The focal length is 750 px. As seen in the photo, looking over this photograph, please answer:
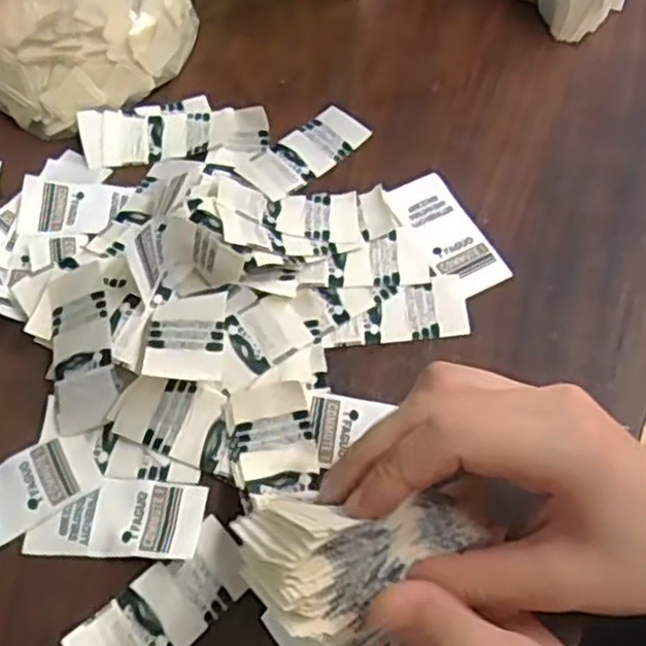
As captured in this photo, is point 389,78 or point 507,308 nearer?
point 507,308

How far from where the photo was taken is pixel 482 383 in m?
0.270

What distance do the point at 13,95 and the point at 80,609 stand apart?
0.283 meters

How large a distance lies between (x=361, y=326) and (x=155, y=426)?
11.1cm

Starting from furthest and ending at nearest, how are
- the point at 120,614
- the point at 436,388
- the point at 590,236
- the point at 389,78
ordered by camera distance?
the point at 389,78 → the point at 590,236 → the point at 120,614 → the point at 436,388

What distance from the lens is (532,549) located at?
0.253 metres

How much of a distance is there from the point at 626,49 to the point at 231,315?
1.000 feet

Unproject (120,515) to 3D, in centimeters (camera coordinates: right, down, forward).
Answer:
(-8.9, 8.3, 33.6)

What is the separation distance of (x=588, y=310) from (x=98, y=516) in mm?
253

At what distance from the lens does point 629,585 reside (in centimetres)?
25.4

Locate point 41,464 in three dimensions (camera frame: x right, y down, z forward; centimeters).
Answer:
(-12.7, 6.3, 34.4)

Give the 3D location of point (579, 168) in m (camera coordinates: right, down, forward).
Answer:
(0.144, -0.088, 0.423)

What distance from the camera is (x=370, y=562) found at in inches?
9.67

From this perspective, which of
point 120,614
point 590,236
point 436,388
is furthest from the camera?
point 590,236

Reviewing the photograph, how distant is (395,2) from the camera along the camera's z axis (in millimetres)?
491

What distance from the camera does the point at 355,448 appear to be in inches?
10.15

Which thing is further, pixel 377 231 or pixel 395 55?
pixel 395 55

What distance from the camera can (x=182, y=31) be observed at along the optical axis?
448mm

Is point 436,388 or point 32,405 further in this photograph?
point 32,405

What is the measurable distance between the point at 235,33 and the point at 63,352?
24.6 centimetres

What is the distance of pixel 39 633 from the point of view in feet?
1.047

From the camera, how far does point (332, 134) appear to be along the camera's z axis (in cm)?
43.5

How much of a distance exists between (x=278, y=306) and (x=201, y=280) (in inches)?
1.65
